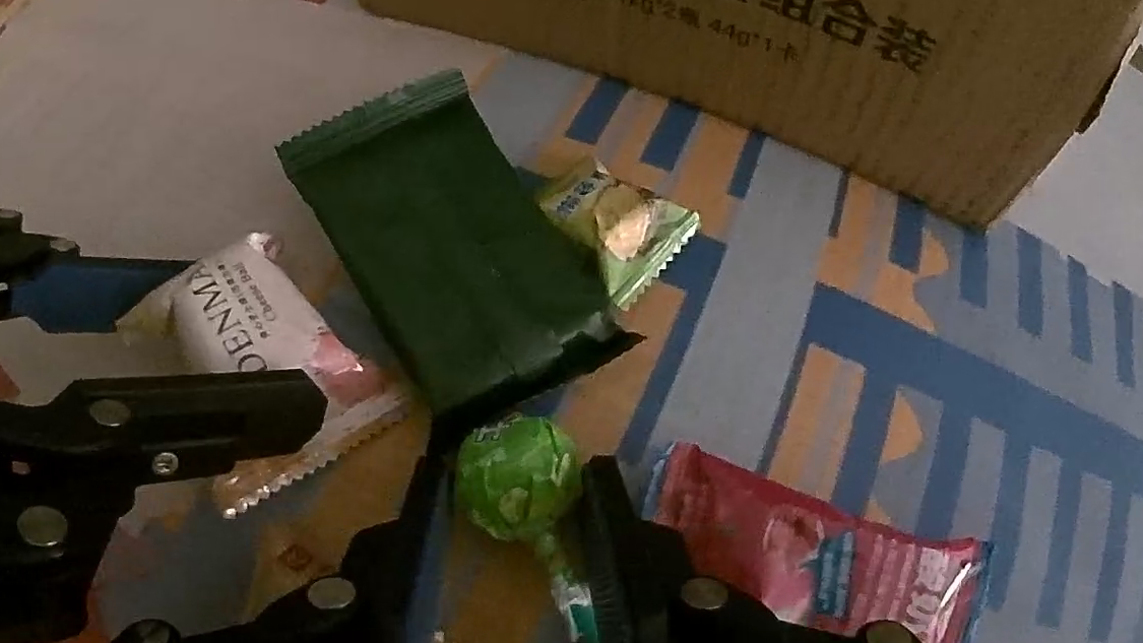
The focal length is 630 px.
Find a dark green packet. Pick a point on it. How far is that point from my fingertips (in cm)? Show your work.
Where the fingertips would meet: at (520, 479), depth ≈ 12.9 cm
Dark green packet: at (455, 257), depth ≈ 14.0 cm
Forward = object depth − fingertip depth = 14.0 − 12.9 = 1.1 cm
Right of the fingertips ≈ -1.4 cm
Down from the fingertips ≈ -4.8 cm
Straight-line distance = √(forward² + right² + down²) = √(1.1² + (-1.4)² + (-4.8)²) = 5.1 cm
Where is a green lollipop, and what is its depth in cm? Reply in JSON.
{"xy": [518, 480], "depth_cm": 10.8}
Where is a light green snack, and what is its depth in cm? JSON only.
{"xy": [623, 227], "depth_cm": 14.3}
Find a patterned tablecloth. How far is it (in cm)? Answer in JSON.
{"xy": [963, 338], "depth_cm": 13.7}
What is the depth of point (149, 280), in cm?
13.3
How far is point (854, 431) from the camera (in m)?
0.130
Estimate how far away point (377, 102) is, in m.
0.153
